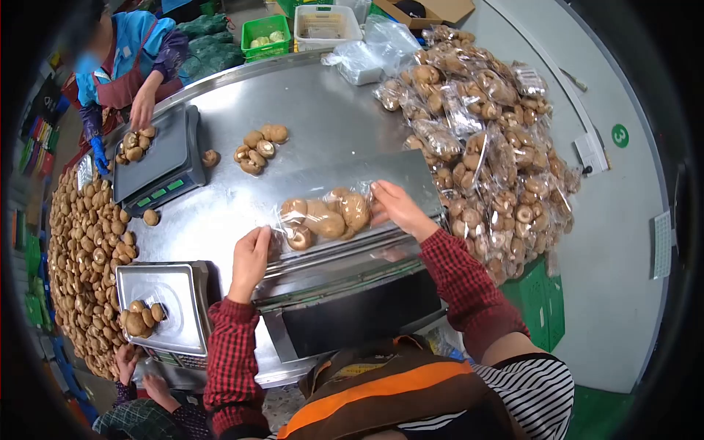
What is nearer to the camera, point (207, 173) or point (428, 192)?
point (428, 192)

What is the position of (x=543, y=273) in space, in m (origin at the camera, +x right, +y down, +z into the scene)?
(0.963, 0.300, 0.778)

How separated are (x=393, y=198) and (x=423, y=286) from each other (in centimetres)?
40.6

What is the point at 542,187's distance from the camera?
442 mm

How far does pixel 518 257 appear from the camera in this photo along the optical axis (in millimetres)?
573

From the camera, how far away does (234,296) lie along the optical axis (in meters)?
0.313

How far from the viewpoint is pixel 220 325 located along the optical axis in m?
0.281

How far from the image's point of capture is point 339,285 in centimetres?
46.2

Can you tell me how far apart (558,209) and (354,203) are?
0.661 metres

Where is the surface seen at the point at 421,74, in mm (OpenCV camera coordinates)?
(222, -437, 586)

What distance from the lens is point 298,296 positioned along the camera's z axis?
44.5cm

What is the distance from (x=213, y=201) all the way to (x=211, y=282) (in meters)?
0.243

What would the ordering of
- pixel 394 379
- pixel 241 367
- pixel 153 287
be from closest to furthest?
1. pixel 394 379
2. pixel 241 367
3. pixel 153 287

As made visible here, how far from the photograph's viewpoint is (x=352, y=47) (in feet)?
2.358

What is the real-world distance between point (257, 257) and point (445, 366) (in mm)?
330

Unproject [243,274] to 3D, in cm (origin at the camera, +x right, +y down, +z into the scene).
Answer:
(-17.6, 10.1, 33.0)

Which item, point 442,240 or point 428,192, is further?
point 428,192

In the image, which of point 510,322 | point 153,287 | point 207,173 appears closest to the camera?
point 510,322

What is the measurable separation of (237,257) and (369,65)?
735mm

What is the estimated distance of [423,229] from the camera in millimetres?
401

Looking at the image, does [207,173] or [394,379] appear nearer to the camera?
[394,379]

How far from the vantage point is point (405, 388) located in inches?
7.36

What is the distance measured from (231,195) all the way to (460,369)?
1.705 feet
